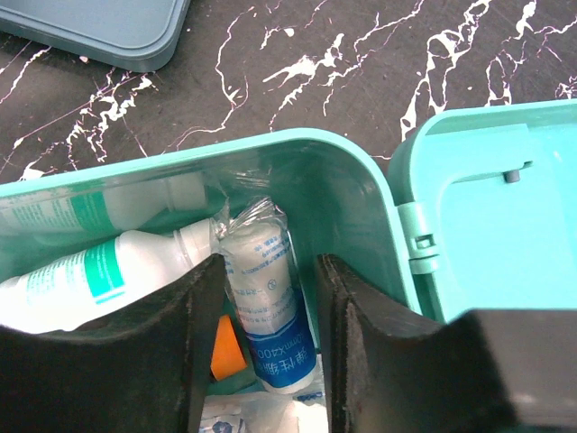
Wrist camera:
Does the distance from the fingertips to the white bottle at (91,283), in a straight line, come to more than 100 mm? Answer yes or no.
No.
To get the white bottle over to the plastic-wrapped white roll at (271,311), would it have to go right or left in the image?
Right.
